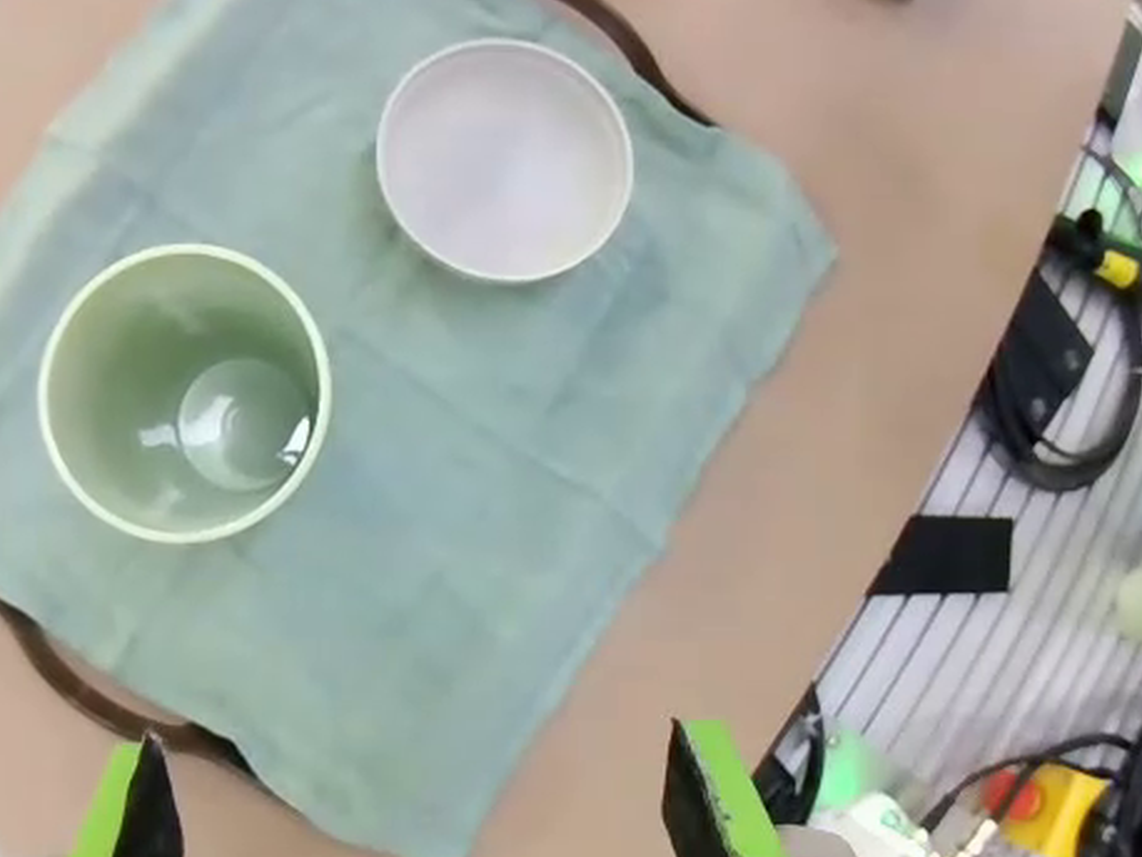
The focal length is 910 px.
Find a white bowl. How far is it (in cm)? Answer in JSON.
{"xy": [504, 145], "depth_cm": 41.5}
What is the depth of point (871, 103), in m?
0.469
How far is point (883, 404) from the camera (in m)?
0.471
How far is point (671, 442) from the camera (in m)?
0.433
